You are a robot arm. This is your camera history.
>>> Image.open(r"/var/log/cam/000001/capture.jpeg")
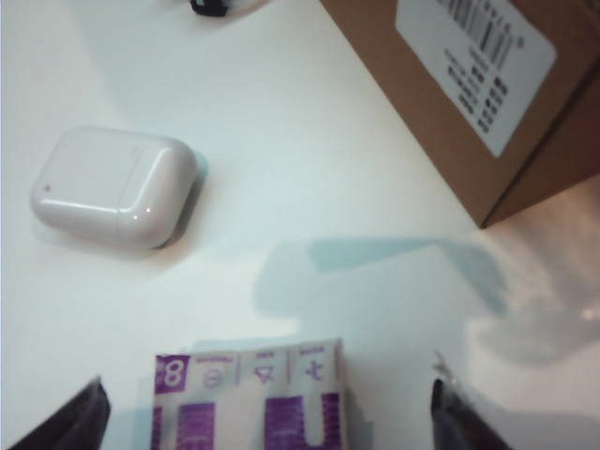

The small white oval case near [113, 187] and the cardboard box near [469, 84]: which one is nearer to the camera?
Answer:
cardboard box
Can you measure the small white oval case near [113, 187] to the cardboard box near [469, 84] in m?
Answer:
0.117
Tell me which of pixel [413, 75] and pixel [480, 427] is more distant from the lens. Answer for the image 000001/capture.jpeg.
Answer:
pixel [413, 75]
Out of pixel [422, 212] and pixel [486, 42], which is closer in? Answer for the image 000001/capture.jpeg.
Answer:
pixel [486, 42]
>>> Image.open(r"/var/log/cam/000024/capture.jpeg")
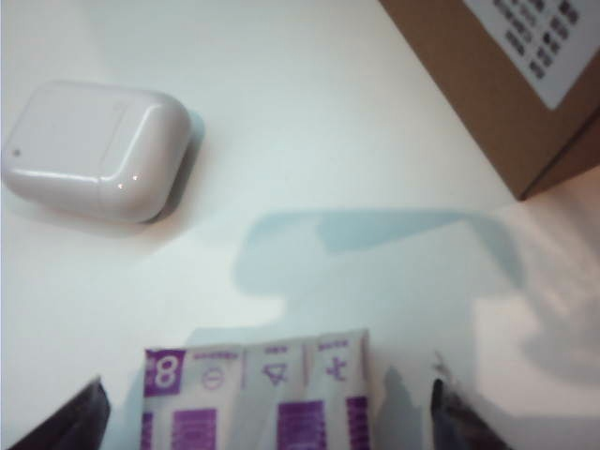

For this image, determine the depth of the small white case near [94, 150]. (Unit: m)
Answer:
0.124
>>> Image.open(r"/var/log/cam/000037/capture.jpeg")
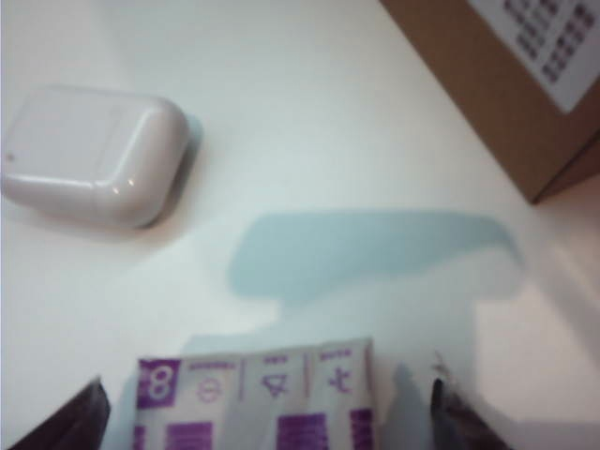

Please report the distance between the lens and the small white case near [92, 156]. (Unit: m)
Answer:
0.121
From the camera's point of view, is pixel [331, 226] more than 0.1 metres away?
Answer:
yes
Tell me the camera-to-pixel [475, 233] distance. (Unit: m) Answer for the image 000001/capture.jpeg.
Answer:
0.149
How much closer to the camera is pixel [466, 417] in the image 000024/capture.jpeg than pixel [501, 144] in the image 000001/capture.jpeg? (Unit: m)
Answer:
0.034
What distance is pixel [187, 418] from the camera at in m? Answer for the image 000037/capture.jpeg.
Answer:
0.083
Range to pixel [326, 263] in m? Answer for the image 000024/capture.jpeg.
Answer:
0.128
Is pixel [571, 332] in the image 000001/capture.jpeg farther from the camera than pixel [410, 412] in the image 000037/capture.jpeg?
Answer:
yes
